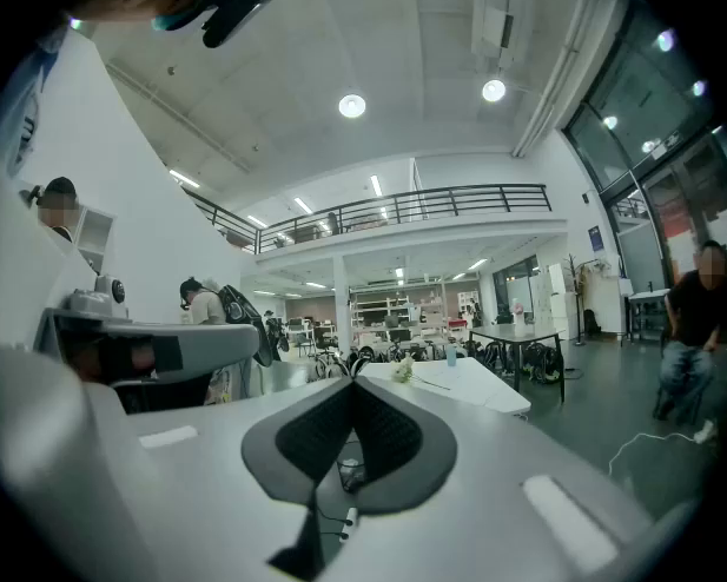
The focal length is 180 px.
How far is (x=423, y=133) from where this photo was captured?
3417 millimetres

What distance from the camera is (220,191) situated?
4.540 m

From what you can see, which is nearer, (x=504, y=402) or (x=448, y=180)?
(x=504, y=402)

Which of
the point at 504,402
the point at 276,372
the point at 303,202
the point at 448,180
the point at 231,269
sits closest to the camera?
the point at 504,402

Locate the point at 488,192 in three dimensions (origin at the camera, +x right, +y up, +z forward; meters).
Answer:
(2.798, 2.189, 3.204)

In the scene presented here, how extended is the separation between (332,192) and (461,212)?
460.2 cm

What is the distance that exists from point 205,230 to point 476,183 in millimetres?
5191

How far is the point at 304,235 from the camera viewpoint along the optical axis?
4.269 metres

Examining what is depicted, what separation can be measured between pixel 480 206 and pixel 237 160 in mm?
6564

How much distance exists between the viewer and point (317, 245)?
3793mm

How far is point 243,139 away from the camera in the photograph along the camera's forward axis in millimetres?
3340

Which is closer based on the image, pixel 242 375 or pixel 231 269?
pixel 242 375

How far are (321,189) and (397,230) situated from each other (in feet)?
13.512

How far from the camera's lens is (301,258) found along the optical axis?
3950mm

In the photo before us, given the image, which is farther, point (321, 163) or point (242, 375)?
point (321, 163)

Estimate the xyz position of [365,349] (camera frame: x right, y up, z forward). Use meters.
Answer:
(0.046, -1.094, 3.236)

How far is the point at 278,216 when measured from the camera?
7.017 meters

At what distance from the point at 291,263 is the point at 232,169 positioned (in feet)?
12.471

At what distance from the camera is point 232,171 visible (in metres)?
4.066

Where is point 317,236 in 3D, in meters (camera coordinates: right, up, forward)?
(-1.166, 1.395, 4.324)

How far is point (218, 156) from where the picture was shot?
348.5cm

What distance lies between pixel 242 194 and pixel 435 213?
577.2cm

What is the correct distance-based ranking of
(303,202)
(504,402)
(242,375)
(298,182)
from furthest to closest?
(303,202) → (298,182) → (242,375) → (504,402)
